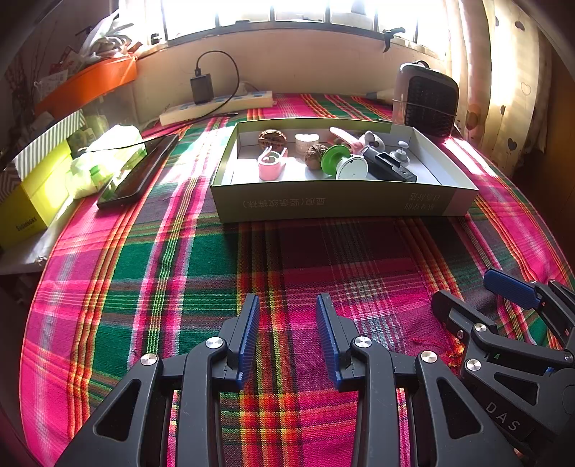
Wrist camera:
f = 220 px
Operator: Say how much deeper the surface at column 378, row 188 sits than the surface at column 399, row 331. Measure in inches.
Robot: 1.4 inches
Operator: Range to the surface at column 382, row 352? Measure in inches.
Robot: 2.8 inches
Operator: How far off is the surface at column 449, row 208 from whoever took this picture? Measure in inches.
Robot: 6.5 inches
